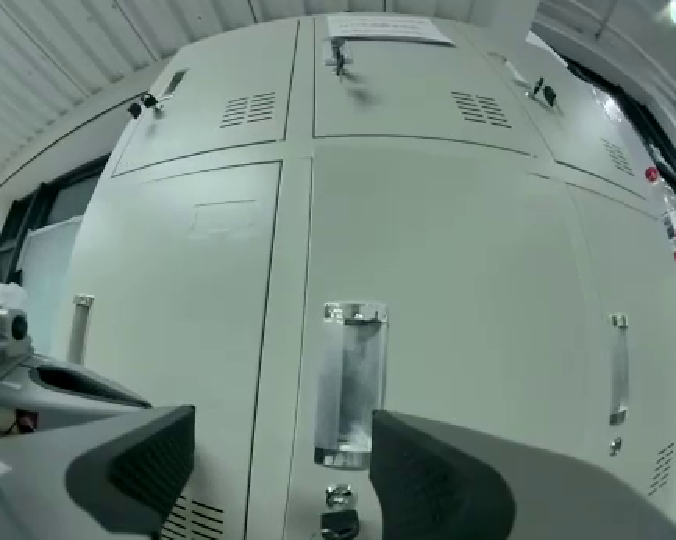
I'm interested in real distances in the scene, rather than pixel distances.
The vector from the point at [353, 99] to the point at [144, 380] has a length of 37.0 cm.
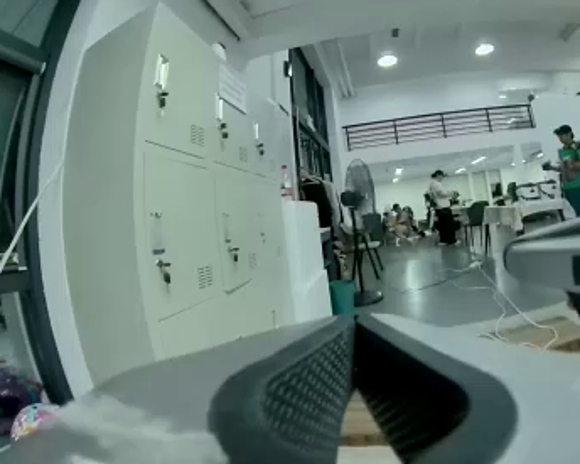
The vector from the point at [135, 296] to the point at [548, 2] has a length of 306.6 cm.
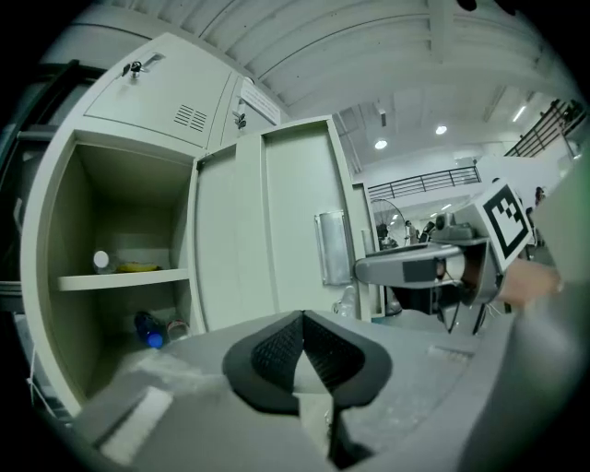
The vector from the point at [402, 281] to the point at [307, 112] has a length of 177.8 cm.
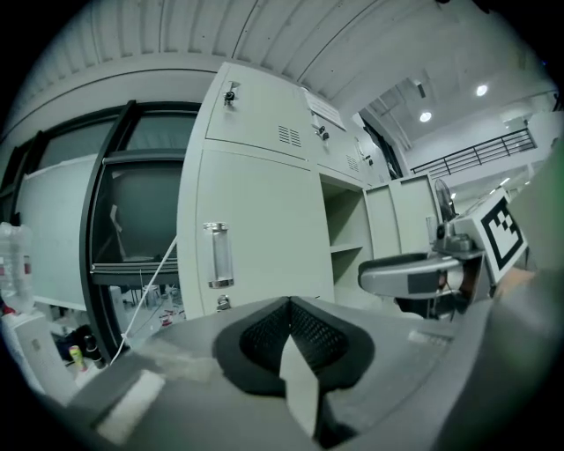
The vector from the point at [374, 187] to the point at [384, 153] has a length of 495.9 cm.
